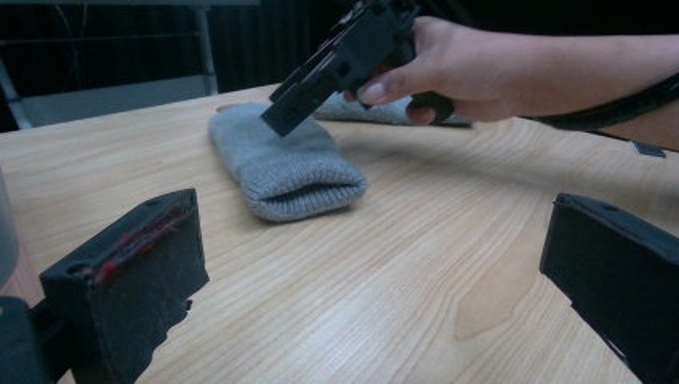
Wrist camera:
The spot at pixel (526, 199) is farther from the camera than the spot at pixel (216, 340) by 115 millimeters.
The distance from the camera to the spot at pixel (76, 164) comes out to 309 millimeters.
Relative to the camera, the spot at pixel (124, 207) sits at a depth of 247 millimeters.
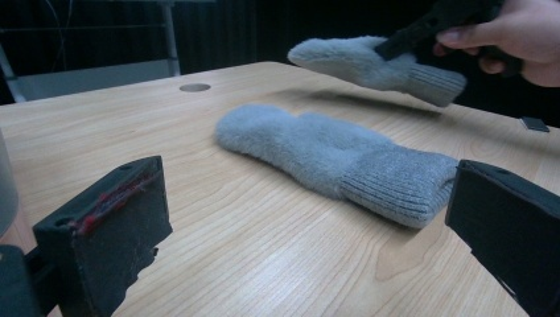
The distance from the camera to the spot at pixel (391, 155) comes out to 210 millimeters.
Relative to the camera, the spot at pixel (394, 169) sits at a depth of 196 millimeters.
